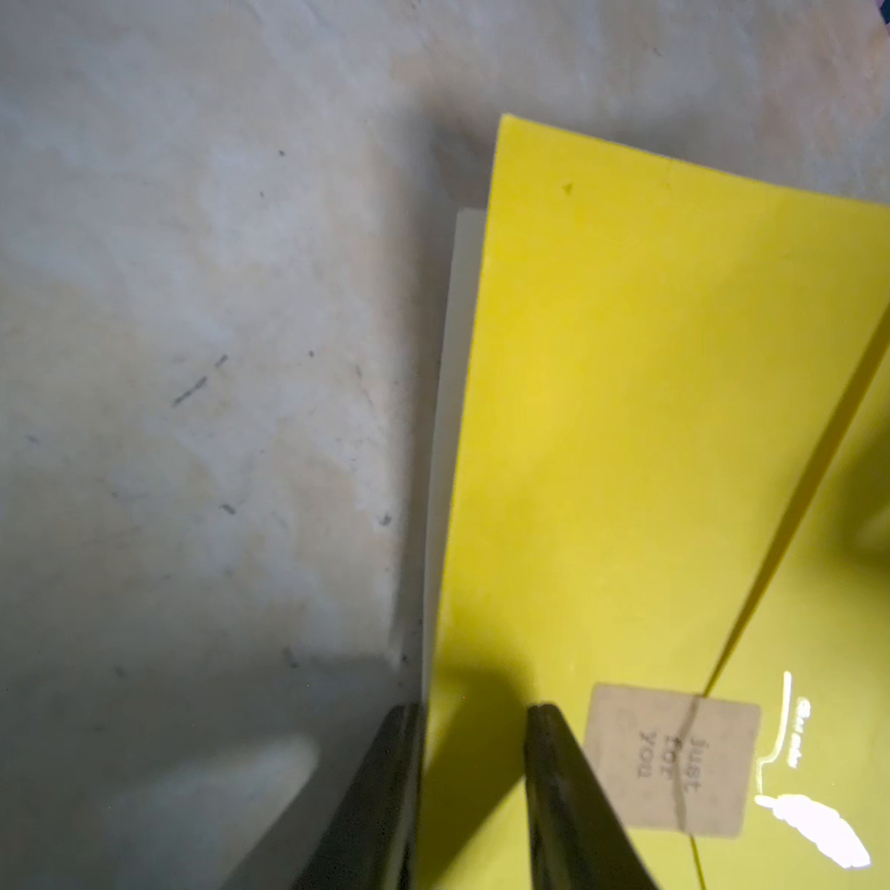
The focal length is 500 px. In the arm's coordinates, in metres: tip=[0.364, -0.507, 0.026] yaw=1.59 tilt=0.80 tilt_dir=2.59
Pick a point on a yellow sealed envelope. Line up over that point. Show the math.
Yellow sealed envelope: at (678, 423)
Going straight down, the gripper lands at: (464, 714)
Gap right in the picture ≈ 0.029 m
Gap up in the picture ≈ 0.053 m
Picture right, in the arm's axes = (cos(yaw), sin(yaw)) = (cos(1.59), sin(1.59)) = (-0.019, 1.000)
Picture up, in the arm's axes = (-sin(yaw), cos(yaw)) = (-1.000, -0.019)
Move = gap right · picture right + gap up · picture up = 0.029 · (-0.019, 1.000) + 0.053 · (-1.000, -0.019) = (-0.054, 0.028) m
New position = tip + move = (0.364, -0.507) + (-0.054, 0.028) = (0.310, -0.479) m
Distance to move = √((-0.054)² + 0.028²) = 0.061 m
Lined up before moving (within 0.02 m)? 0.061 ≥ 0.02, so no
